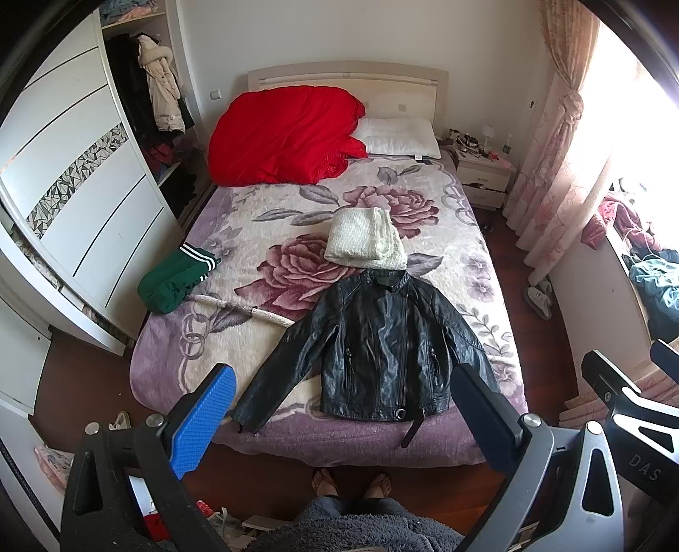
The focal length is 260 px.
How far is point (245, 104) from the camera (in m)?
1.181
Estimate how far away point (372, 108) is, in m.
1.358
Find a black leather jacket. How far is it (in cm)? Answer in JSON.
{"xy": [382, 339], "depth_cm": 71.6}
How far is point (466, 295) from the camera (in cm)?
83.0
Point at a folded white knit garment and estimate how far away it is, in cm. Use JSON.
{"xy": [365, 240], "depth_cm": 87.3}
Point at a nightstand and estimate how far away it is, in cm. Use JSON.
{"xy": [483, 174], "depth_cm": 141.1}
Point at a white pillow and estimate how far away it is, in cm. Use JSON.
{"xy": [399, 136], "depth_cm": 132.7}
